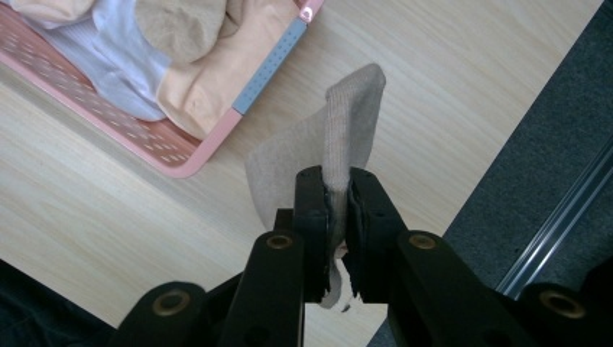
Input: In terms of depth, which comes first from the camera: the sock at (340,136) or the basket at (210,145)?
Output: the sock
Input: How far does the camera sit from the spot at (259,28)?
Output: 11.6 inches
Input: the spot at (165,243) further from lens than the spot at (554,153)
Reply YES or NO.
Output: NO
